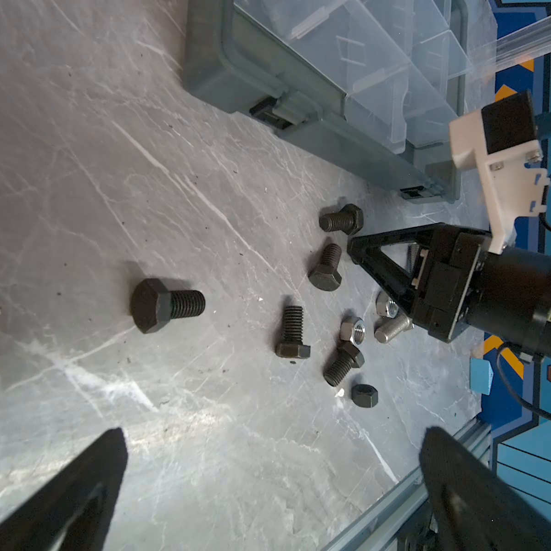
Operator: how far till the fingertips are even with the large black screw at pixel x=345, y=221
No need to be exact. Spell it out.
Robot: Eighteen centimetres.
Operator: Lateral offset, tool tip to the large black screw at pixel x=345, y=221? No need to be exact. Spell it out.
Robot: Right by six centimetres.
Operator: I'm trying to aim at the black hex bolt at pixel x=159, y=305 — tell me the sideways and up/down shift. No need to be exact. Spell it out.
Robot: Left by five centimetres, up by one centimetre.
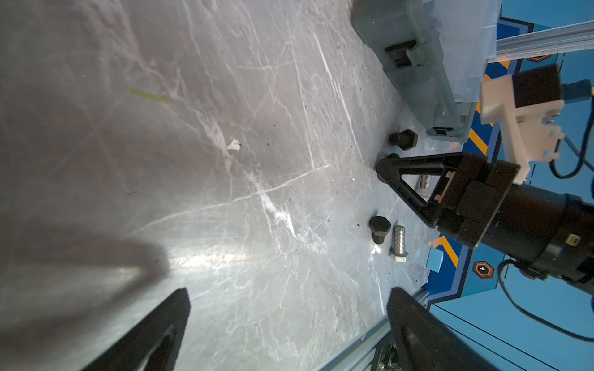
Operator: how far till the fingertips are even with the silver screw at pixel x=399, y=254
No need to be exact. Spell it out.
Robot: Eighteen centimetres.
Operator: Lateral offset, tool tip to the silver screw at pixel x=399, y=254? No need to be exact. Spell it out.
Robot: Right by seventeen centimetres.
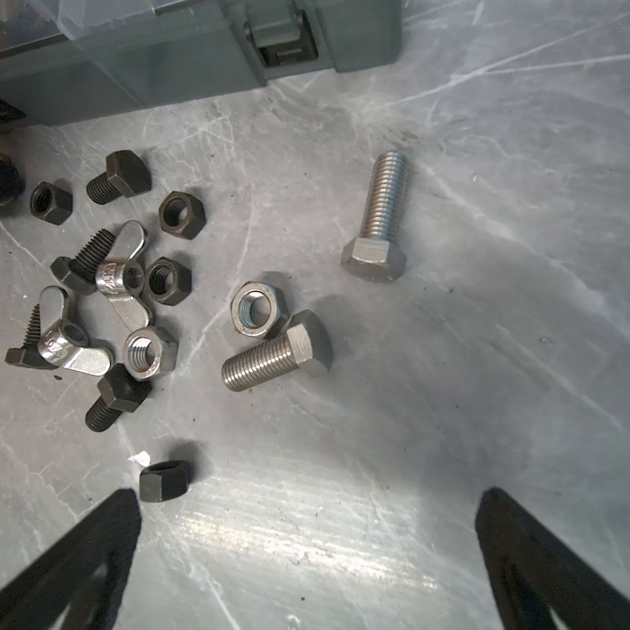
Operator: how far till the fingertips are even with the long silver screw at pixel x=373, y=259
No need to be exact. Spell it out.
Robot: Seven centimetres.
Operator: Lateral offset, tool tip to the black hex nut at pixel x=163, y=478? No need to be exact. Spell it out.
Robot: Left by six centimetres.
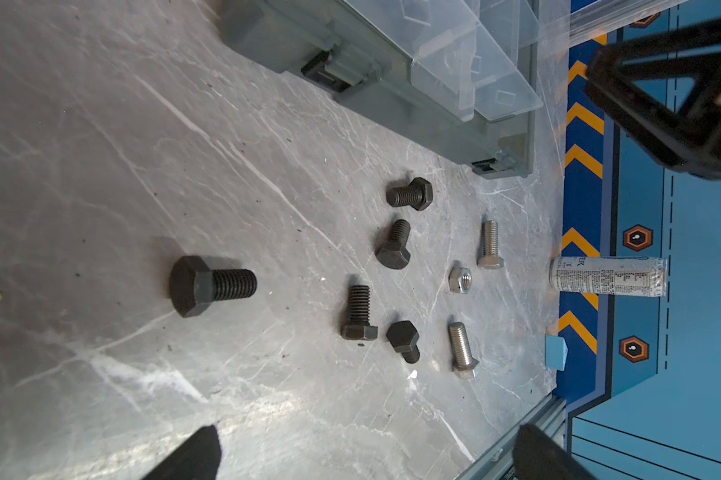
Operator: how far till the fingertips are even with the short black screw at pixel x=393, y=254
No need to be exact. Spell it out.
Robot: Fourteen centimetres.
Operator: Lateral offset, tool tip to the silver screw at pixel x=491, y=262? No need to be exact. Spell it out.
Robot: Right by fourteen centimetres.
